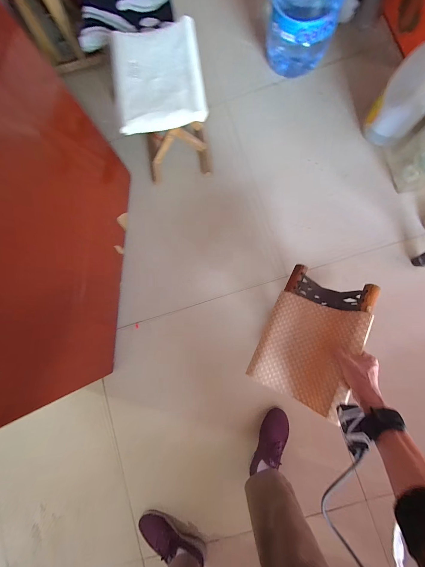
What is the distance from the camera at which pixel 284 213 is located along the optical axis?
0.903 m

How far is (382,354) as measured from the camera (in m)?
1.299

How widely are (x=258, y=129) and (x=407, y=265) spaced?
76.6 centimetres

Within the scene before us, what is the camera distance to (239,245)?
2.796ft

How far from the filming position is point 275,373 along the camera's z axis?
0.567 metres

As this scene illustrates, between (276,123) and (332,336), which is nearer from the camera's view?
(332,336)

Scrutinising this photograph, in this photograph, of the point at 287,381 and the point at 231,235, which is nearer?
the point at 287,381

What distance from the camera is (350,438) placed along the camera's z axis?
1.241ft

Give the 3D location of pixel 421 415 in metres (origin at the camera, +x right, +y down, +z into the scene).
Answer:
(1.115, 0.700, 1.249)

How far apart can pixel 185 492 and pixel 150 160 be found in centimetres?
119.9

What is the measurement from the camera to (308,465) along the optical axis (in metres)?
0.805

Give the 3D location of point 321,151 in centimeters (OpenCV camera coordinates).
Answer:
(41.6, -50.5, 89.7)

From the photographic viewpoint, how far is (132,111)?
2.057 feet

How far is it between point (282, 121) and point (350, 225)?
50.4 cm

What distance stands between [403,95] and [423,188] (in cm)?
31.4

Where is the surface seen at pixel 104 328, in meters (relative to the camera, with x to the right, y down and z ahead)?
(-0.373, 0.157, 0.811)

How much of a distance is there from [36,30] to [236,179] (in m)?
0.928

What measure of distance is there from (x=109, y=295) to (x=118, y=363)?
0.840 ft

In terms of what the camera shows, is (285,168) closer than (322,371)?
No

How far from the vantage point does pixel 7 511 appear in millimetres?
848

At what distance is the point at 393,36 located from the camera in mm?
912
